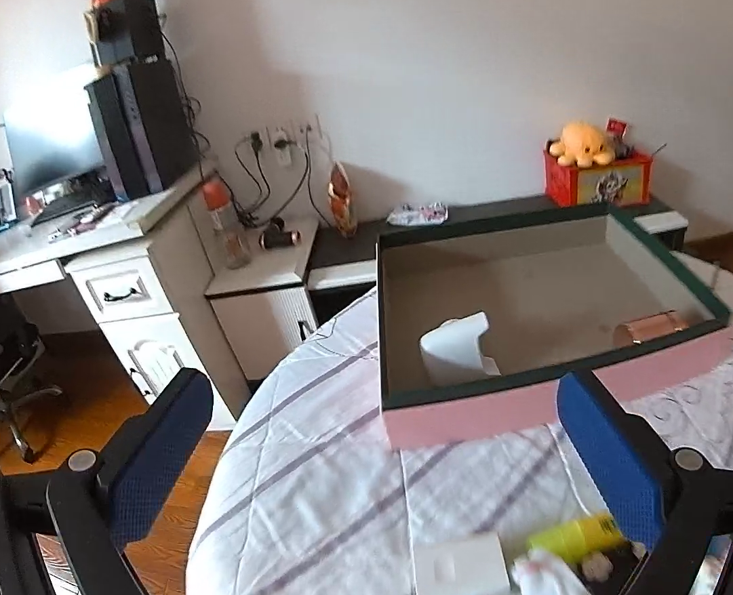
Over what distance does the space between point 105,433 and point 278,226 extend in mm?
1024

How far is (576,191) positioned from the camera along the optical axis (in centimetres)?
112.7

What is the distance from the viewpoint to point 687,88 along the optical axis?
3.568ft

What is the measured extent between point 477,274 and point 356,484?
0.271m

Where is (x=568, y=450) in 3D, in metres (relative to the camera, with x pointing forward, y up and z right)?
(0.255, -0.111, 0.139)

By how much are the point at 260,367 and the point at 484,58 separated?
47.73 inches

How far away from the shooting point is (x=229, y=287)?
3.753 feet

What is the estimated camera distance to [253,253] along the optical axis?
4.137 ft

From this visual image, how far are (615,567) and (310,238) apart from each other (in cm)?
120.5

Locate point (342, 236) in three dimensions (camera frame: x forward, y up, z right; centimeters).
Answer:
(132.7, 19.3, -7.6)

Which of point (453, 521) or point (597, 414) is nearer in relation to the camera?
point (597, 414)

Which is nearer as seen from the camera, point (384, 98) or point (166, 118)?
point (166, 118)

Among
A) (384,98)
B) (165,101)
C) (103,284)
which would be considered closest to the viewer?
(103,284)

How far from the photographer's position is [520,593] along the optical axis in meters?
0.180

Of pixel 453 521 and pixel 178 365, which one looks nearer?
pixel 453 521

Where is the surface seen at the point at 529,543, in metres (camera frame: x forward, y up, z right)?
(0.197, -0.144, 0.090)

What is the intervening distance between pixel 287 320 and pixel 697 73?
174.6 cm

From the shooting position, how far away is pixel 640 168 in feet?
3.519

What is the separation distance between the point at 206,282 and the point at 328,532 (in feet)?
3.410

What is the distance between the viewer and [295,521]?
250 mm

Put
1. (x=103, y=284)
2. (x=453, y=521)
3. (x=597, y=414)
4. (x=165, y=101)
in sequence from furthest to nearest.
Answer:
1. (x=165, y=101)
2. (x=103, y=284)
3. (x=453, y=521)
4. (x=597, y=414)

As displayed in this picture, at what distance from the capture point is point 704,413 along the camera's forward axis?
0.233 m

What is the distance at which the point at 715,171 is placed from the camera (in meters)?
1.260
